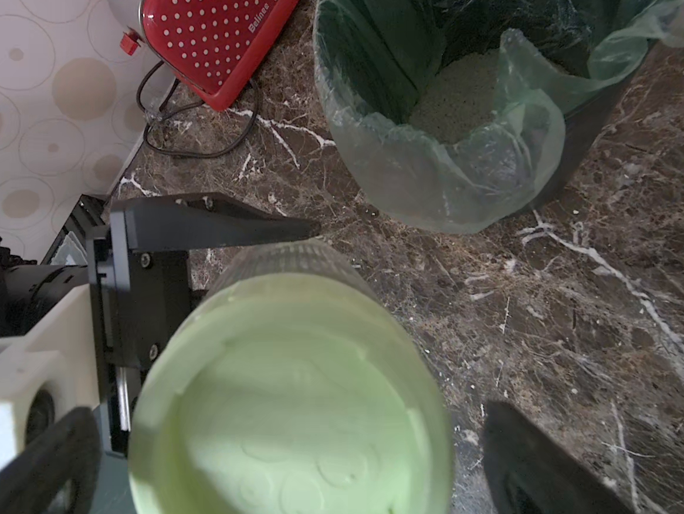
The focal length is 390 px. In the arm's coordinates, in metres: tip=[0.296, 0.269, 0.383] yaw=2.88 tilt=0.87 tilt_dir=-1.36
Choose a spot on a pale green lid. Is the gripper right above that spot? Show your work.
Pale green lid: at (289, 452)
Where the gripper would land: (292, 426)
Gap right in the image ~ -0.001 m
Gap up in the image ~ -0.007 m
Image right, in the arm's axes = (cos(yaw), sin(yaw)) = (cos(2.88), sin(2.88)) = (-0.966, 0.259)
Image up, in the arm's axes = (-sin(yaw), cos(yaw)) = (-0.259, -0.966)
Move = gap right * image right + gap up * image up = -0.001 * (-0.966, 0.259) + (-0.007) * (-0.259, -0.966) = (0.003, 0.007) m
New position = tip + move = (0.296, 0.269) + (0.003, 0.007) = (0.299, 0.276) m
Length of the move = sqrt(0.003**2 + 0.007**2) = 0.008 m
Lined up (within 0.02 m)? 0.008 < 0.02, so yes
